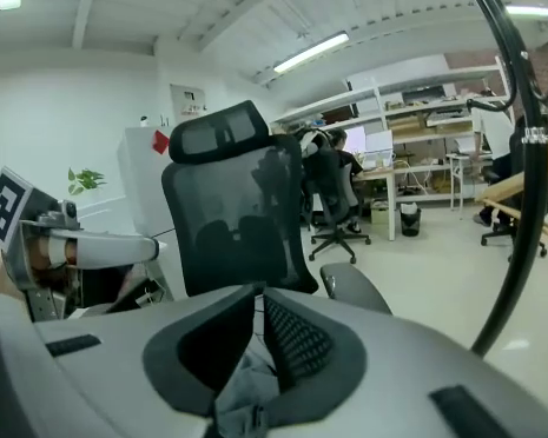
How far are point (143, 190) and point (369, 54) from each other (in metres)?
3.76

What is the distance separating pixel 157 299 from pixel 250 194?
170.5 cm

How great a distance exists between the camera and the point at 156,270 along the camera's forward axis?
4.733 feet

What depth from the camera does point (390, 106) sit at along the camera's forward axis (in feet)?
6.48

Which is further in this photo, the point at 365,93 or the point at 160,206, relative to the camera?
the point at 365,93

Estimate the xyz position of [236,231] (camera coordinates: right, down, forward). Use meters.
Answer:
(-0.121, 0.041, 0.565)

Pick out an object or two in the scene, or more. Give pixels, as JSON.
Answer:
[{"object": "garment", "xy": [246, 385]}, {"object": "coat rack", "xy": [532, 184]}]

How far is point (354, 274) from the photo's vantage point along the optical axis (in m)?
0.35

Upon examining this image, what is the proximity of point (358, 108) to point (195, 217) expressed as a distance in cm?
577.2

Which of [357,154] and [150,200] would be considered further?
[357,154]

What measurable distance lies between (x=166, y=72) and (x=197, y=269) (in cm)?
210.8

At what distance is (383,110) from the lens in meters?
2.02

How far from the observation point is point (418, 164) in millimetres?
2063

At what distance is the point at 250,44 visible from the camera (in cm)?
183.5

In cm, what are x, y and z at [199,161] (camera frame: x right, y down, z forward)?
(-25.9, -19.8, 56.7)

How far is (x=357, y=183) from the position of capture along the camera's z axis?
1.58 metres

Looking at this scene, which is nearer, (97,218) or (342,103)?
(97,218)

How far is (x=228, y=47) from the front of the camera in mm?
1809
